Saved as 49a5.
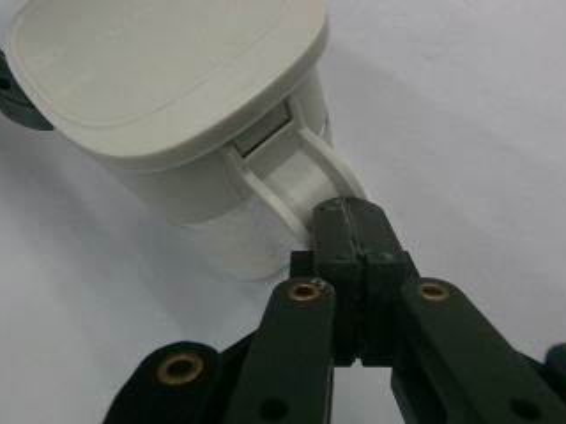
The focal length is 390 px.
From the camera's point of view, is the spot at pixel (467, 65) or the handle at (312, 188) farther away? the spot at pixel (467, 65)
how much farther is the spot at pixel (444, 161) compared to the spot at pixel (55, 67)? 0.084 m
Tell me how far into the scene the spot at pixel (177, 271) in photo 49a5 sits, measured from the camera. 0.197 m
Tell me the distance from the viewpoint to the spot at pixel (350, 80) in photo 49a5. 0.229 m
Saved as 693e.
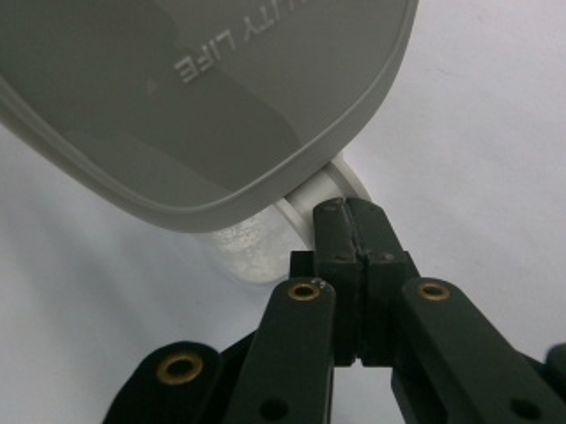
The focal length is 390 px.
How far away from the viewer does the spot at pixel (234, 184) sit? 0.081 m
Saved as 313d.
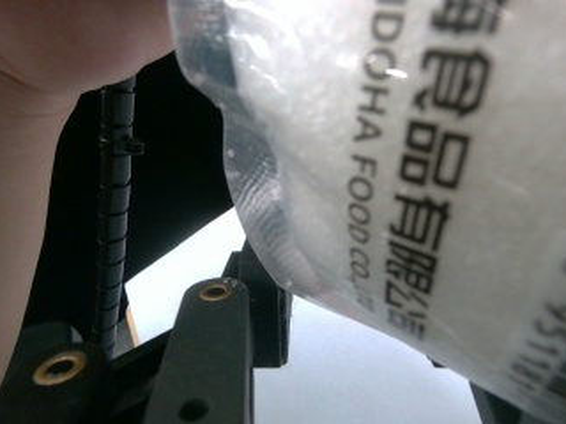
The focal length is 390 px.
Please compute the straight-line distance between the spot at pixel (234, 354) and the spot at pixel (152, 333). 0.310 m
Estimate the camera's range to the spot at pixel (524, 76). 0.037 m
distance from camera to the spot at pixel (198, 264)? 0.386 m
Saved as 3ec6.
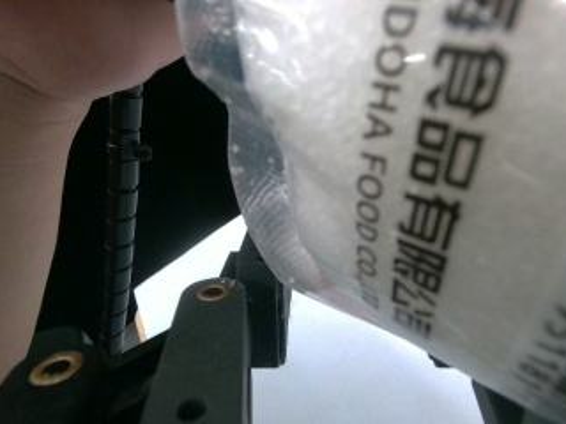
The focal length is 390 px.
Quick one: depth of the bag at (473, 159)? 0.042 m
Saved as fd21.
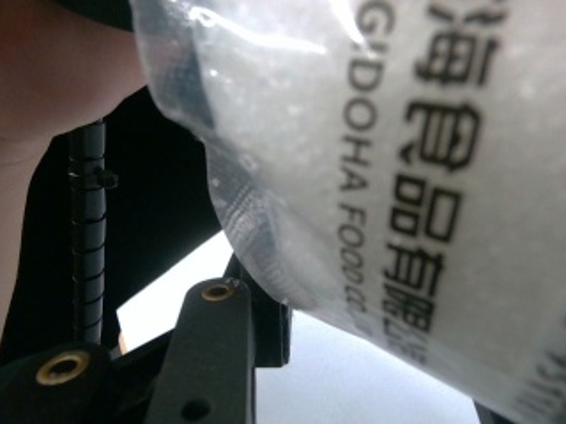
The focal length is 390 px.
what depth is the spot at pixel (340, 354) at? 0.258 m
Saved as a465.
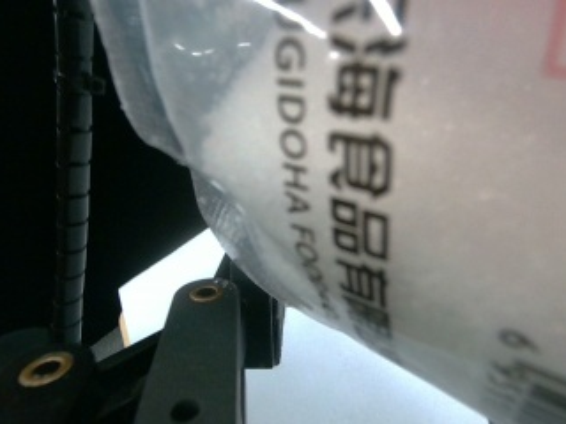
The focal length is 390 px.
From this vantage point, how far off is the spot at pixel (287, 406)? 0.227 m
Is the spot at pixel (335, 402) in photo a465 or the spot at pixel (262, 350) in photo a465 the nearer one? the spot at pixel (262, 350) in photo a465
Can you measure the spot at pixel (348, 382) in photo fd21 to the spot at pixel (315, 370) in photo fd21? 0.026 m
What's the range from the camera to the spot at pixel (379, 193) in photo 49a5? 0.191 m
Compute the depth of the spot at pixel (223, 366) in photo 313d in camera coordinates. 0.063 m
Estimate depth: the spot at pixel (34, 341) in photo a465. 0.248 m
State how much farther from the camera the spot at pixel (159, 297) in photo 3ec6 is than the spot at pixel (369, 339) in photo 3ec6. 0.132 m
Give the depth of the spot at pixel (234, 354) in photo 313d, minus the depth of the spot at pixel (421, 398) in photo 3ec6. -0.146 m
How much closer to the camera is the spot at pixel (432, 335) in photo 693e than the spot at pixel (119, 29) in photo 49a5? 0.049 m
